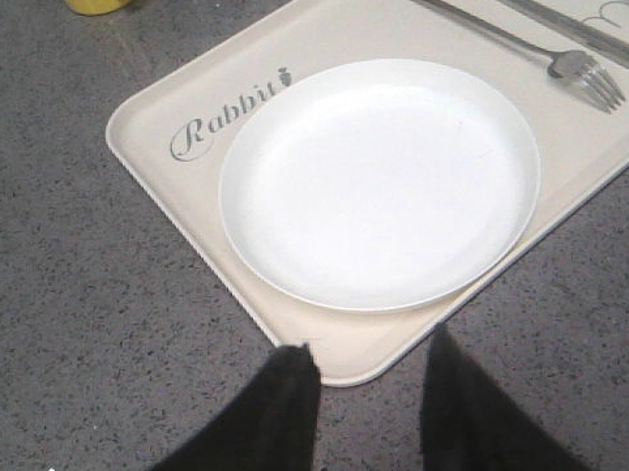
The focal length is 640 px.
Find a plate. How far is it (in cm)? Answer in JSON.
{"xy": [380, 184], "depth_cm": 38.1}
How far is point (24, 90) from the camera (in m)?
0.477
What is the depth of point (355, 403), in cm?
31.1
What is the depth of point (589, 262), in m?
0.339
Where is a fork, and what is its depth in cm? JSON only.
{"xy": [574, 67], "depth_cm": 41.6}
